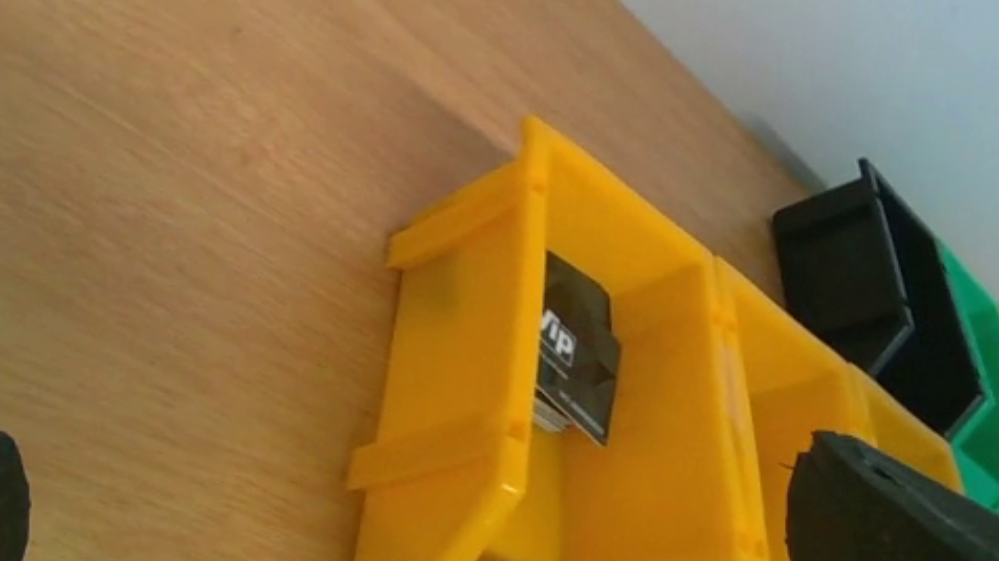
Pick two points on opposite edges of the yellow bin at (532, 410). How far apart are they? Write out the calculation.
True size ~ 14.3 cm
Opposite edges: (379, 418), (747, 401)
Size in the image = sqrt((747 - 379)**2 + (418 - 401)**2) = 368 px
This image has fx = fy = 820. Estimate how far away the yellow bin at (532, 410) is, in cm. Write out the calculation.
Depth = focal length * true size / size in the image = 820 * 14.3 / 368 = 31.9 cm
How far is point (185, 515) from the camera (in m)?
0.23
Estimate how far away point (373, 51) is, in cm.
38.2
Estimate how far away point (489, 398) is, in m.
0.24
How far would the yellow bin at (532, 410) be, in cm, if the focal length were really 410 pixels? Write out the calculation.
Depth = focal length * true size / size in the image = 410 * 14.3 / 368 = 15.9 cm
